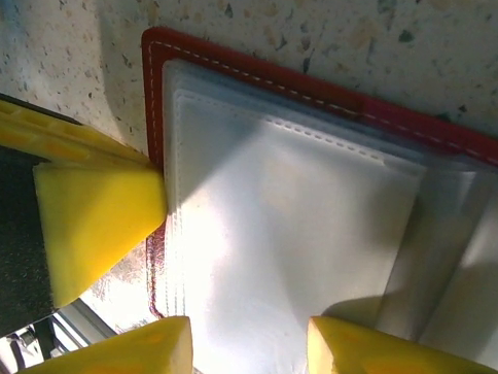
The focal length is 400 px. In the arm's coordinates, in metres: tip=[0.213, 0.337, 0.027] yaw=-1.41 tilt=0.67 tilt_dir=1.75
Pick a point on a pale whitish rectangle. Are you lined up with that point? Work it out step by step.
Pale whitish rectangle: pixel (294, 234)
Spot straight below the gripper: (273, 312)
Offset right in the picture ≈ 0.005 m
Offset up in the picture ≈ 0.026 m
Picture right, in the arm's axes = (cos(yaw), sin(yaw)) = (cos(-1.41), sin(-1.41)) = (0.160, -0.987)
Picture up, in the arm's axes = (-sin(yaw), cos(yaw)) = (0.987, 0.160)
Move = offset right * picture right + offset up * picture up = 0.005 * (0.160, -0.987) + 0.026 * (0.987, 0.160) = (0.026, -0.001) m
Goal = tip + move = (0.213, 0.337) + (0.026, -0.001) = (0.239, 0.336) m
Length of the move = sqrt(0.026^2 + (-0.001)^2) = 0.026 m
Lined up (within 0.02 m)? 0.026 >= 0.02, so no
